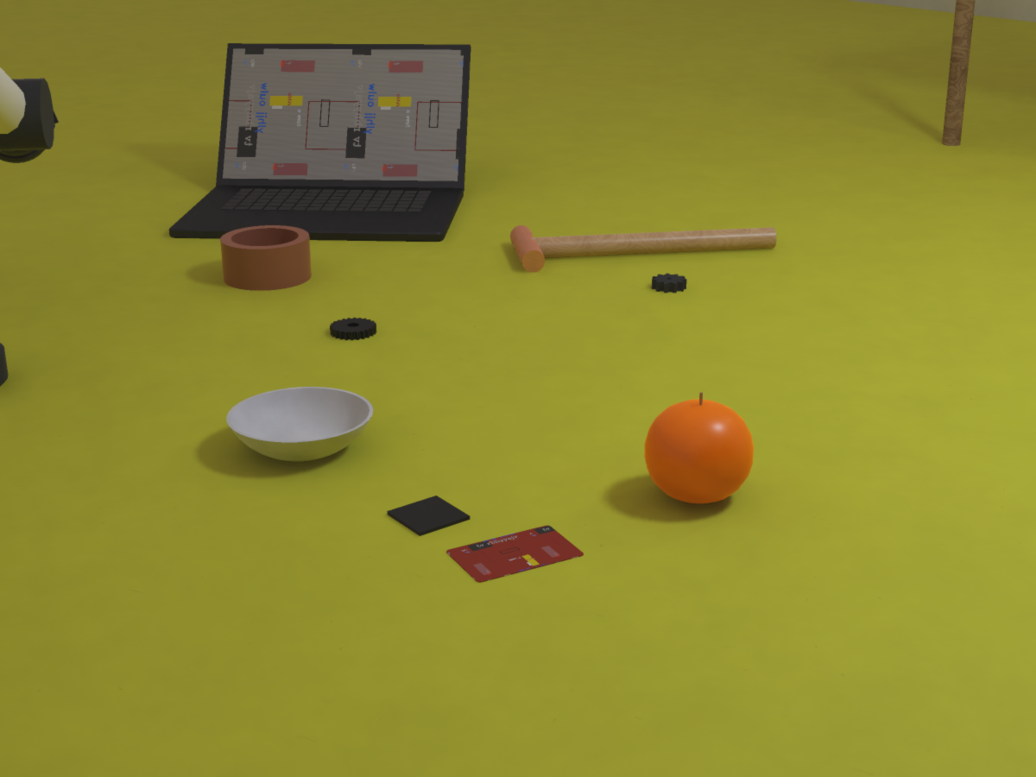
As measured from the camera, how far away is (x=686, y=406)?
1.13 metres

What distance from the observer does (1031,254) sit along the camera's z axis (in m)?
1.77

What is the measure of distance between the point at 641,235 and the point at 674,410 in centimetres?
67.0

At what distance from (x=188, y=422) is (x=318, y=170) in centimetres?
82.9

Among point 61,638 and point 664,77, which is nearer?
point 61,638

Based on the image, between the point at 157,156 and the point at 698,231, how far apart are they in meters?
0.94

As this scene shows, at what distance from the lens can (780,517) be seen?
112.1 cm

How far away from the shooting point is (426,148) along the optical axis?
6.747ft

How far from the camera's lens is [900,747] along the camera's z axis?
2.781ft

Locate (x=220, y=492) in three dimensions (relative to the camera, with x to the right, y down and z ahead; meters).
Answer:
(-0.234, 0.082, 1.168)

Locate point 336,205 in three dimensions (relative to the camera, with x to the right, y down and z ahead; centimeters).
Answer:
(-23.9, -24.0, 195.1)

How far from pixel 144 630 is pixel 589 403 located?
49.9cm

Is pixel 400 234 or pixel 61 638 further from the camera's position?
pixel 400 234

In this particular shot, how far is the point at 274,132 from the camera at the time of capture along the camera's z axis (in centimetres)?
207.7

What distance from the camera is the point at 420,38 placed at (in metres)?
3.44

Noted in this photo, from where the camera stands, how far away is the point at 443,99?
2070mm

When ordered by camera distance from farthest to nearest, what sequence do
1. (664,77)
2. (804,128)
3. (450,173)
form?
1. (664,77)
2. (804,128)
3. (450,173)

